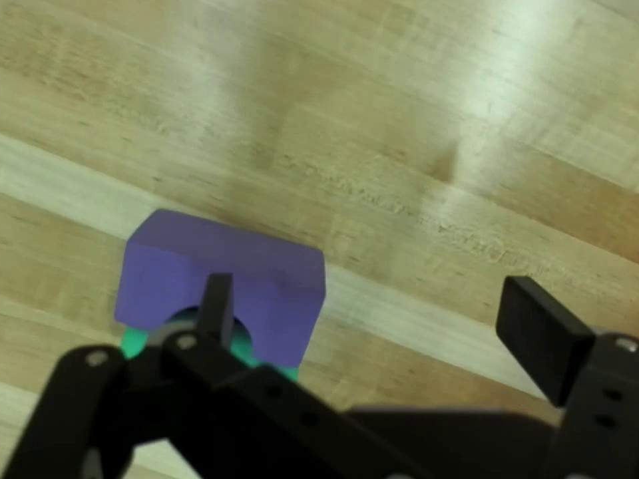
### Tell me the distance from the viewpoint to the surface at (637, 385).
9.9 cm.

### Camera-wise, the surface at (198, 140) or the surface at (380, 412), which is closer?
The surface at (380, 412).

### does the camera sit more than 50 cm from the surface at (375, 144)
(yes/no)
No.

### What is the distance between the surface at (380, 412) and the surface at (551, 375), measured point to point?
6.5 cm.

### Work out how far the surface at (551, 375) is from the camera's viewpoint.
13.7 cm.

